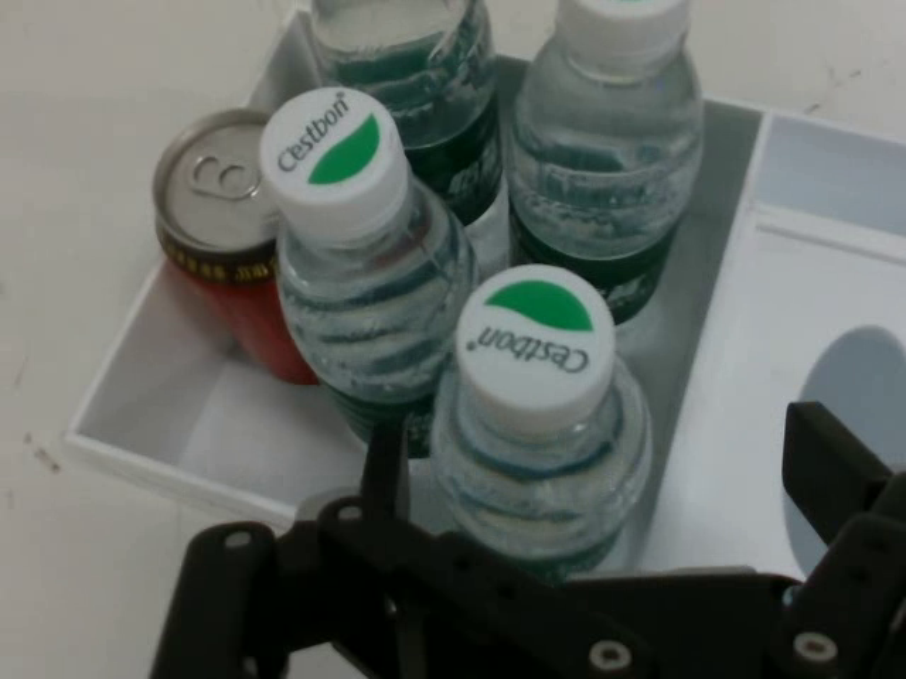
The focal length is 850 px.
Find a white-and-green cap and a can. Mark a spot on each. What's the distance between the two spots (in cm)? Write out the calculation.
White-and-green cap: at (334, 166), depth ≈ 19.0 cm
Can: at (218, 222), depth ≈ 26.8 cm
Offset across the image ≈ 4.7 cm
Depth offset = 26.8 − 19.0 = 7.8 cm
Distance = √(offset across the image² + depth offset²) = √(4.7² + 7.8²) = 9.1 cm
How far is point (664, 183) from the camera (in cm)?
24.3
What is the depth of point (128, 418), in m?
0.31
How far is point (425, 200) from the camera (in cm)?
22.1
